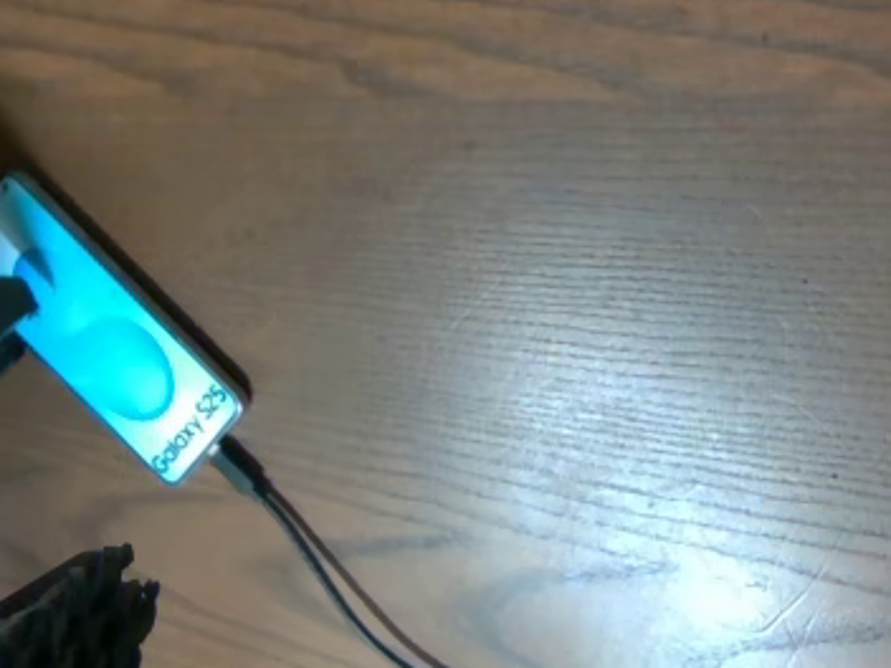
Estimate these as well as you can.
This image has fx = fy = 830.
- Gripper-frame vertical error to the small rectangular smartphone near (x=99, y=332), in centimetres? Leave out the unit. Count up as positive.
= -9.4
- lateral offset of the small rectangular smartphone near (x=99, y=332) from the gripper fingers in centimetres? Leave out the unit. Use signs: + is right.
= -18.2
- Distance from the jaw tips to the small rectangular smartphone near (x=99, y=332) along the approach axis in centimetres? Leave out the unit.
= 24.5
